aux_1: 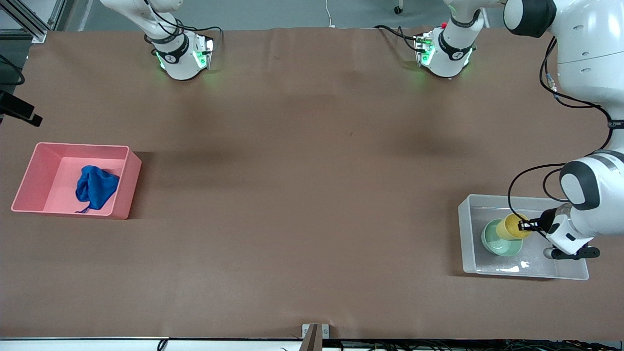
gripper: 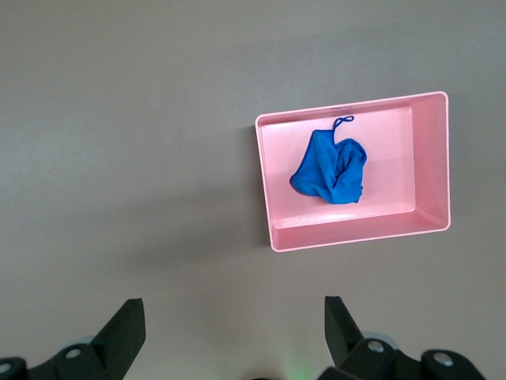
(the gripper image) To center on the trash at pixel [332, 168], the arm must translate right.
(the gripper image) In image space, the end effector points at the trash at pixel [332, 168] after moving up.
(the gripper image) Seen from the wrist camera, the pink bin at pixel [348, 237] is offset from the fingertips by 18.7 cm to the right.
